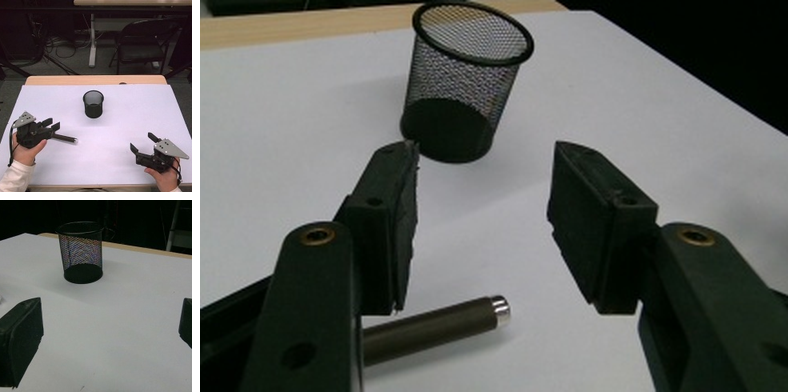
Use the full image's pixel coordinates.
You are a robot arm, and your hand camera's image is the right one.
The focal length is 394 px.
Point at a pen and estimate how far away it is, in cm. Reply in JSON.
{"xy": [438, 325], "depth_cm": 21.2}
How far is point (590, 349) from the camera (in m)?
0.240
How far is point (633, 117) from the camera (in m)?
0.441
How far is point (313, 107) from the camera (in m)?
0.336
